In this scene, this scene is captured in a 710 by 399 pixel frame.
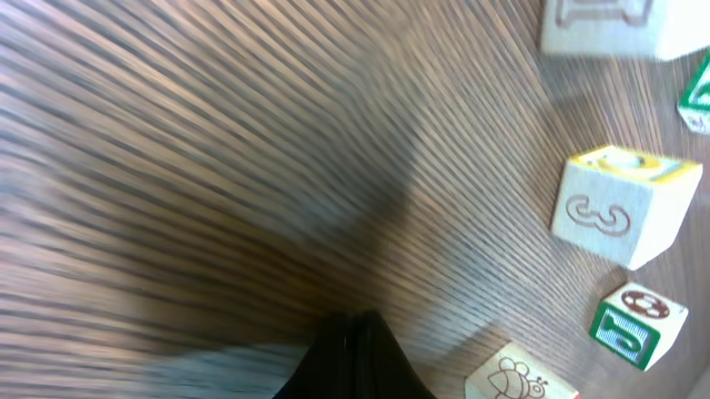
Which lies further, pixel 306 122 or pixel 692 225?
pixel 692 225

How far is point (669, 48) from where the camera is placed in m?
0.08

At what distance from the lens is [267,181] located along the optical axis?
0.235ft

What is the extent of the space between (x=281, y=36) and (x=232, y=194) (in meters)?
0.03

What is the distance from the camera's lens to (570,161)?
0.410 feet

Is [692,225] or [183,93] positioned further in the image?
[692,225]

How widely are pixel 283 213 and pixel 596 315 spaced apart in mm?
212

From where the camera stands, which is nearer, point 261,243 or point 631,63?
point 261,243

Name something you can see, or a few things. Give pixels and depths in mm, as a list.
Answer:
- pale cube (619, 206): 114 mm
- green-letter cube (637, 324): 189 mm

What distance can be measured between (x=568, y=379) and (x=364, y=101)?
24.3cm

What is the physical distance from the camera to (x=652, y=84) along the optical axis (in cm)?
14.1

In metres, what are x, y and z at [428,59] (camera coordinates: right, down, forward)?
(0.016, -0.032, 0.081)

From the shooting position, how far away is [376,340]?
0.240 ft

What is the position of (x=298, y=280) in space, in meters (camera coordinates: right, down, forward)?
(-0.014, 0.019, 0.085)

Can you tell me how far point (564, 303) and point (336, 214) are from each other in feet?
0.49

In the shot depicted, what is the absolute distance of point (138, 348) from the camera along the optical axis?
0.07m

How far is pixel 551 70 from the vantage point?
10.5cm

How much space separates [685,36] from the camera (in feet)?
0.25
